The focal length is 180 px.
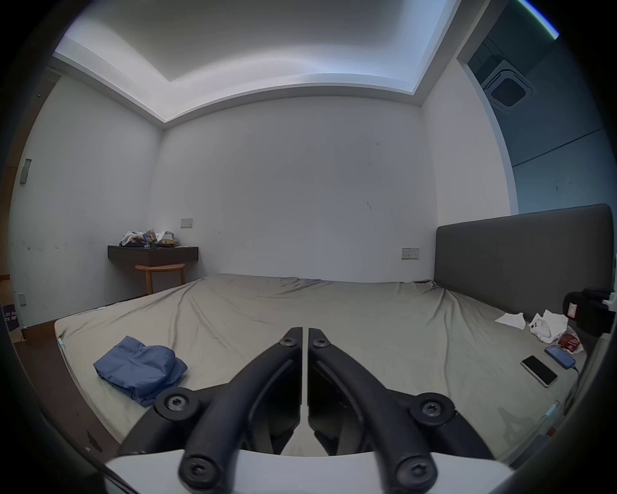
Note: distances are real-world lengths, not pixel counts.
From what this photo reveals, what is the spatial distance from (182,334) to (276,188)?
1366 mm

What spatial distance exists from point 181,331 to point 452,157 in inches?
79.88

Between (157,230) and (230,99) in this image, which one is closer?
(230,99)

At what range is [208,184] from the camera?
1.629 meters

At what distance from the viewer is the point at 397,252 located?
4.811 ft

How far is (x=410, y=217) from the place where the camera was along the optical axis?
144.8 centimetres

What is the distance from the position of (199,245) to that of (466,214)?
7.776ft

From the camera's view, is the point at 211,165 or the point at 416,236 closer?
the point at 416,236

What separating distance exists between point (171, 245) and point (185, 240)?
0.902 ft

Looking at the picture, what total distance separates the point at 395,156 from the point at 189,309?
191.8 centimetres

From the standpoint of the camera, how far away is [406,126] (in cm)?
142.3

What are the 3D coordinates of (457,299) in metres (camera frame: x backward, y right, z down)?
(-0.863, 0.919, 0.320)

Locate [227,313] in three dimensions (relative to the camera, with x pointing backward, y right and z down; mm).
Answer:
(-733, -364, 291)

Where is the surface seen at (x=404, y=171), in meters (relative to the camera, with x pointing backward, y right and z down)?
(-1.443, 0.875, -0.701)

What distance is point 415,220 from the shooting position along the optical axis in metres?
1.443

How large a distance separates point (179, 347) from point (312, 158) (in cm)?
163.2

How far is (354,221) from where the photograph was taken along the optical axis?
4.925 feet

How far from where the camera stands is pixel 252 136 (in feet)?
5.175

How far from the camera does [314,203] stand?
5.028 feet

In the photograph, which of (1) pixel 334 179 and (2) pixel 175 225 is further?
(2) pixel 175 225

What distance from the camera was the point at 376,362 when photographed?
0.426m
